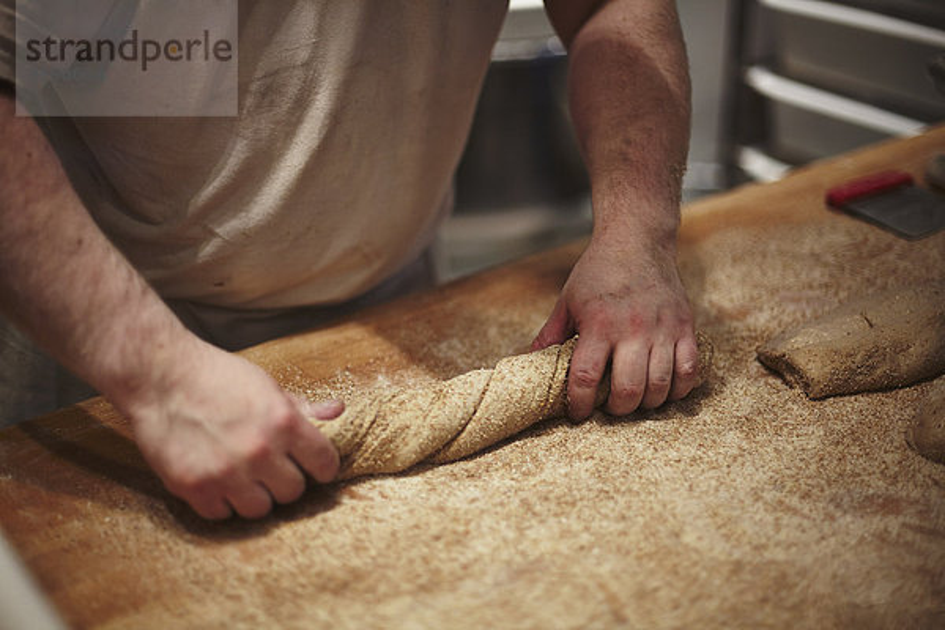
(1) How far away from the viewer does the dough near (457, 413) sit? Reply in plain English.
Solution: I'd estimate 0.84 m.
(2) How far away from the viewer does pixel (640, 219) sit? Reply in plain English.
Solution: I'd estimate 0.96 m.
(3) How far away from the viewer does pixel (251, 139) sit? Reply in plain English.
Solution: I'd estimate 0.90 m.
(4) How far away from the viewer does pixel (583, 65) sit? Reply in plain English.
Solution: I'd estimate 1.03 m.
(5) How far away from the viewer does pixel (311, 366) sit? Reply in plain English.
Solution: I'd estimate 0.95 m.
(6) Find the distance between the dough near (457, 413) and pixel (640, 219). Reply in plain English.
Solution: Approximately 0.24 m.
